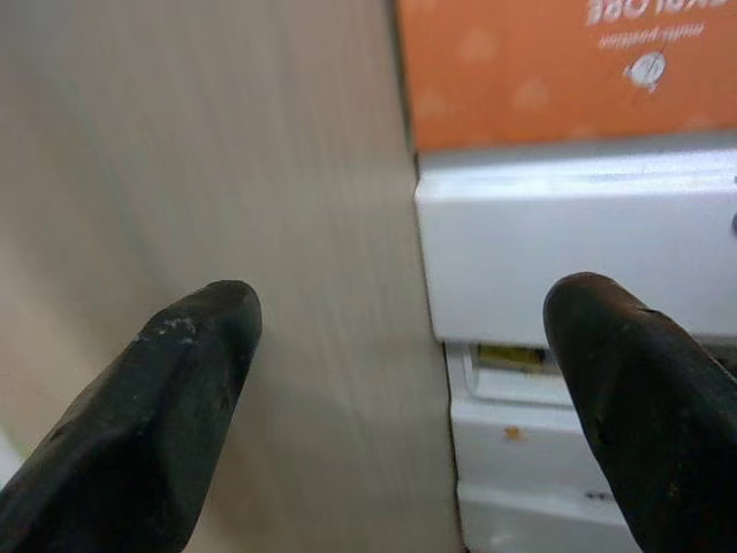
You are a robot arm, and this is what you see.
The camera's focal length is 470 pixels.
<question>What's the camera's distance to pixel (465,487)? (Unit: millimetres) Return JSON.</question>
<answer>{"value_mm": 564}</answer>
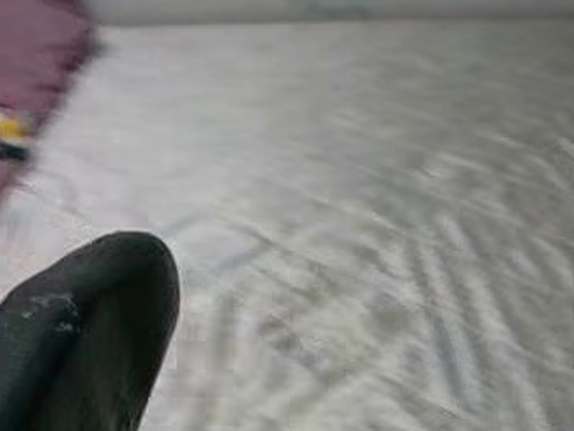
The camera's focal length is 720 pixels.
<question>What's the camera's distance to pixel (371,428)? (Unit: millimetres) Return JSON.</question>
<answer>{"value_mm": 514}</answer>
